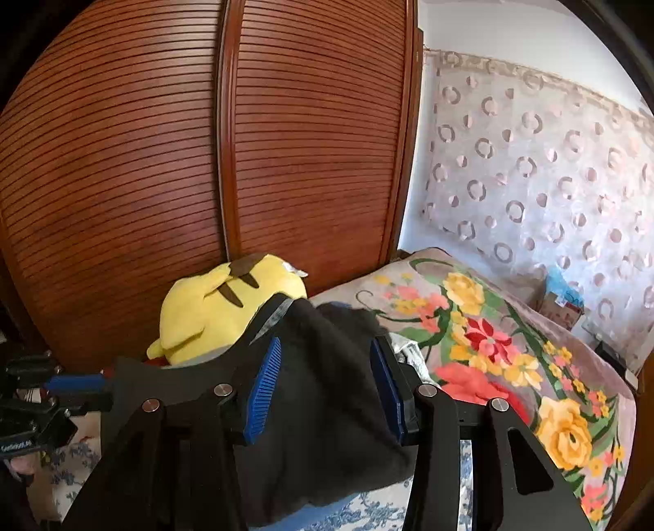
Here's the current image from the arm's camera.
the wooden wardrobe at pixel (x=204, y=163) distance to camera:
54.8 centimetres
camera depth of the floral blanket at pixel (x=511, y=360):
64.0 centimetres
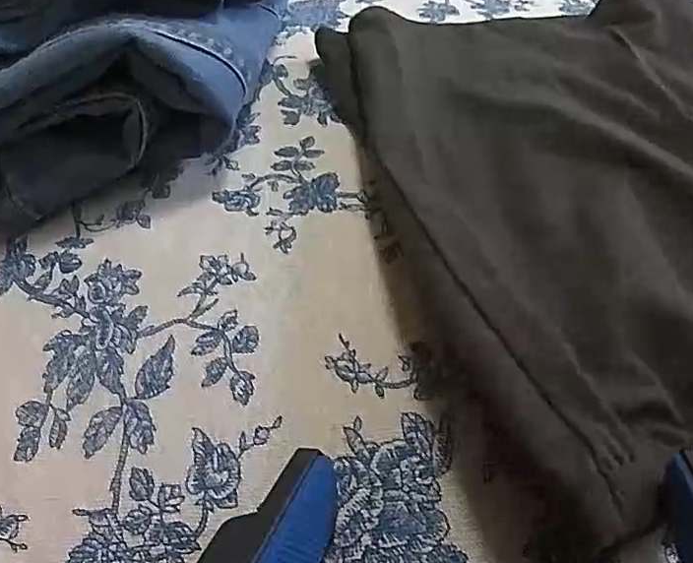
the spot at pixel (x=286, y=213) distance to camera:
20.1 centimetres
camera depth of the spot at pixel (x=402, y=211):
18.3 centimetres
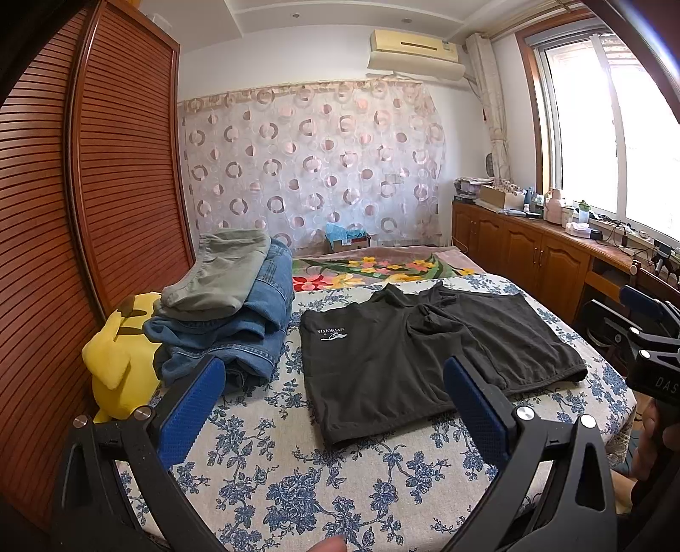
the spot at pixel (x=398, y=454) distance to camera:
20.9 centimetres
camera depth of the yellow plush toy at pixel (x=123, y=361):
44.4 centimetres
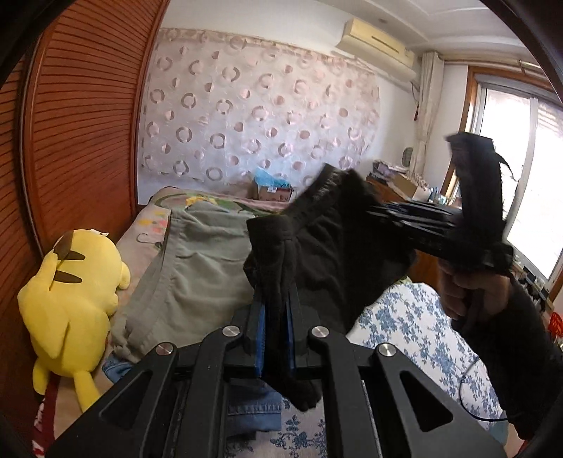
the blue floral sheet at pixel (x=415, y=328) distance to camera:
34.8 centimetres
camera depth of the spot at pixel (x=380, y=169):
203.2 centimetres
